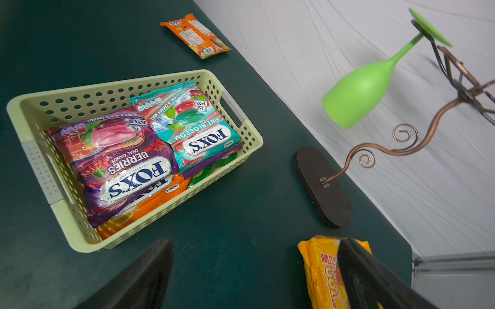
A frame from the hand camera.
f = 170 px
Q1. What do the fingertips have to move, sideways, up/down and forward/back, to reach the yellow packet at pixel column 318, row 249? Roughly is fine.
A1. 124 mm to the right, then 222 mm down, then 159 mm forward.

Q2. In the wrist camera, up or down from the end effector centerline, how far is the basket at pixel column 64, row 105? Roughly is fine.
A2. 30 mm up.

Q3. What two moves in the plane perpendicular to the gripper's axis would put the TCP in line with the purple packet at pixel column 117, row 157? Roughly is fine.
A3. 202 mm to the left, then 34 mm down.

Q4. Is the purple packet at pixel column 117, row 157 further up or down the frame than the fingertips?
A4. Up.

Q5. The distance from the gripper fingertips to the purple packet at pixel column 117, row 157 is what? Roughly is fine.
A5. 260 mm.

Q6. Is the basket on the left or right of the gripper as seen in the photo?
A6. Left.

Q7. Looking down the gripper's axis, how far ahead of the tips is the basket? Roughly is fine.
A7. 183 mm.

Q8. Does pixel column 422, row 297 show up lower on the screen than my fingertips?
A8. Yes.

